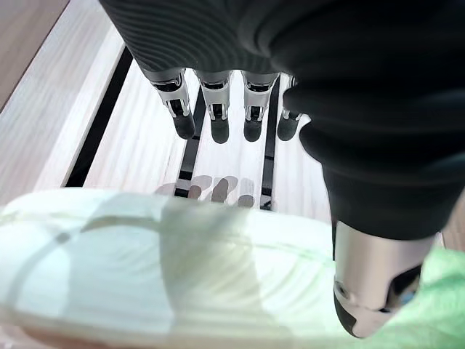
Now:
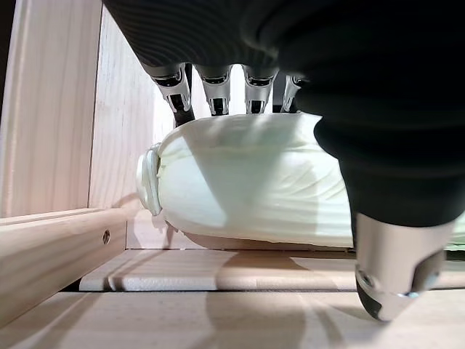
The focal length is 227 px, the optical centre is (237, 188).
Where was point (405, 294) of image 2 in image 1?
on the gripper
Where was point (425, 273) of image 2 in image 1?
on the gripper
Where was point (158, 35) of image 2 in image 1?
on the gripper
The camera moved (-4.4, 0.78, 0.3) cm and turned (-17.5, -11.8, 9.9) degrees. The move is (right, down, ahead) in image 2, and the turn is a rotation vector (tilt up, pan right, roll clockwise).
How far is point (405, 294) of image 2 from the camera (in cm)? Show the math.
In image 1: it moves with the camera, so can't triangulate
Estimated depth ~ 7.5 cm
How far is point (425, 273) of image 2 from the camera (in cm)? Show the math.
In image 1: it moves with the camera, so can't triangulate
Estimated depth ~ 7.0 cm
